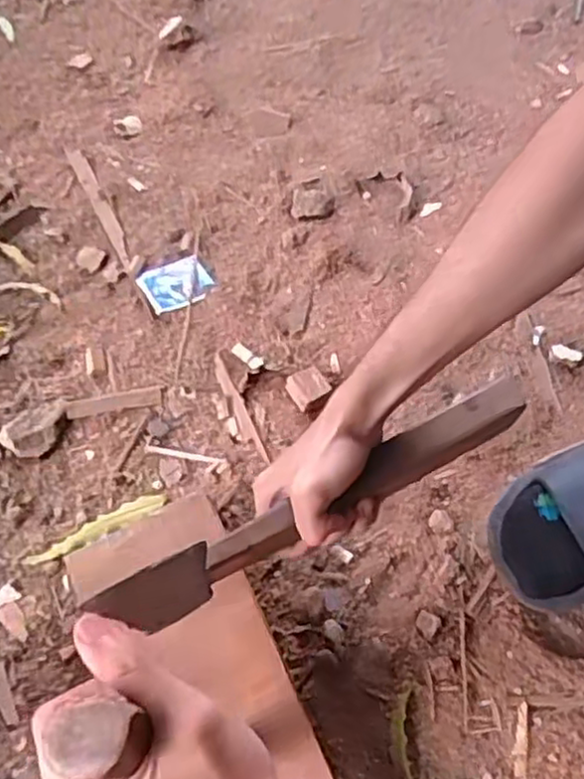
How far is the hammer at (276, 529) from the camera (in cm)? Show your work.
Edge pixels: (113, 620), (527, 400)
Real size across the line of sight ≈ 32.8 cm
Size in pixels = √((527 − 113)² + (620 − 400)²) = 469 px
Focal length ≈ 710 px
Depth = focal length × real size ÷ size in pixels = 710 × 32.8 ÷ 469 = 49.7 cm
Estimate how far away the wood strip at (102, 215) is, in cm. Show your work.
Edge pixels: (71, 149), (132, 270)
Real size across the line of sight ≈ 14.9 cm
Size in pixels = √((132 − 71)² + (270 − 149)²) = 136 px
Depth = focal length × real size ÷ size in pixels = 710 × 14.9 ÷ 136 = 77.8 cm
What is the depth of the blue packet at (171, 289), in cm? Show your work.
Edge pixels: (144, 297), (210, 273)
Real size across the line of sight ≈ 7.2 cm
Size in pixels = √((210 − 144)² + (297 − 273)²) = 70 px
Depth = focal length × real size ÷ size in pixels = 710 × 7.2 ÷ 70 = 73.0 cm
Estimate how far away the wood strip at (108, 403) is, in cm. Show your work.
Edge pixels: (65, 411), (163, 395)
Real size across the line of sight ≈ 9.3 cm
Size in pixels = √((163 − 65)² + (411 − 395)²) = 99 px
Depth = focal length × real size ÷ size in pixels = 710 × 9.3 ÷ 99 = 66.7 cm
